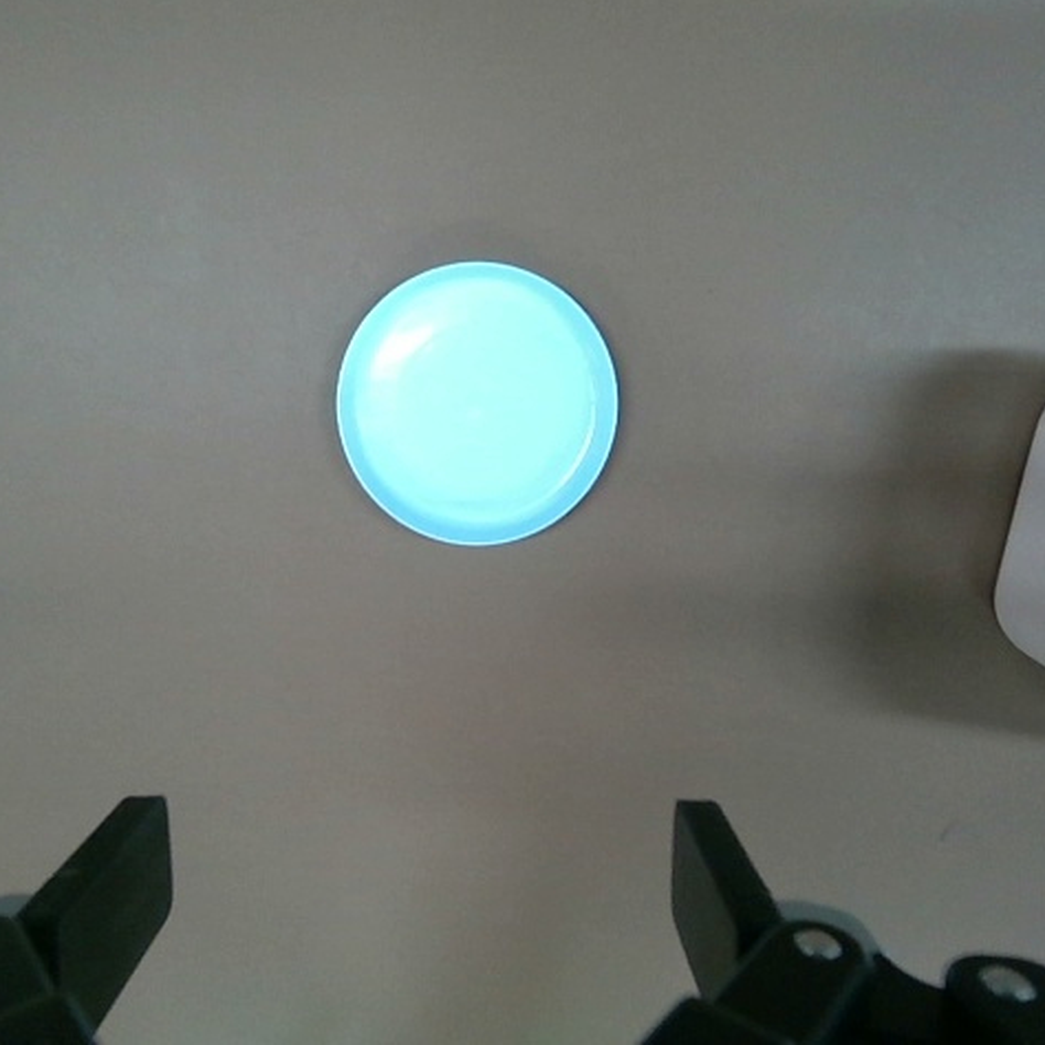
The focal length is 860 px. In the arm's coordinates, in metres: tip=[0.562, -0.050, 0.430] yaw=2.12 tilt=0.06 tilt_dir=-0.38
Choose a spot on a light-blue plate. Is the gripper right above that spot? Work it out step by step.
Light-blue plate: at (479, 393)
Where the gripper would land: (490, 539)
Gap right in the image: about -0.007 m
Gap up in the image: about 0.098 m
Image right, in the arm's axes = (cos(yaw), sin(yaw)) = (cos(2.12), sin(2.12)) = (-0.522, 0.853)
Image up, in the arm's axes = (-sin(yaw), cos(yaw)) = (-0.853, -0.522)
Move = gap right * image right + gap up * image up = -0.007 * (-0.522, 0.853) + 0.098 * (-0.853, -0.522) = (-0.080, -0.057) m
Target = tip + move = (0.562, -0.050) + (-0.080, -0.057) = (0.482, -0.107) m
Length of the move = sqrt((-0.080)^2 + (-0.057)^2) = 0.098 m
Lined up (within 0.02 m)? 0.098 >= 0.02, so no
